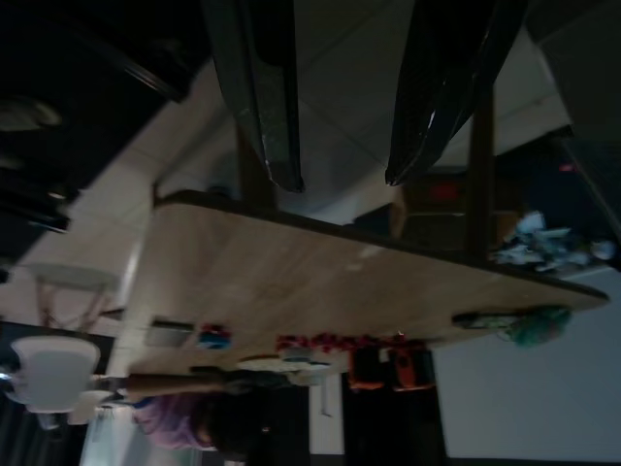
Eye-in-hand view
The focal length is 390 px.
i need the depth for the surface at [573, 86]
Use centimetres.
Answer: 84.3 cm, roughly.
Distance, the surface at [413, 275] to the surface at [277, 125]? Use centimetres.
Answer: I get 42.8 cm.
Can you see whether the surface at [266, 152] or the surface at [553, 41] is farther from the camera?
Answer: The surface at [553, 41].
How far is the surface at [277, 125] from where the picture was taken? Use centimetres.
Answer: 7.8 cm from the camera.
Not the pixel distance, the real one: how far is the surface at [266, 152] from the surface at [553, 41]? Use centimetres.
Answer: Looks like 108.2 cm.
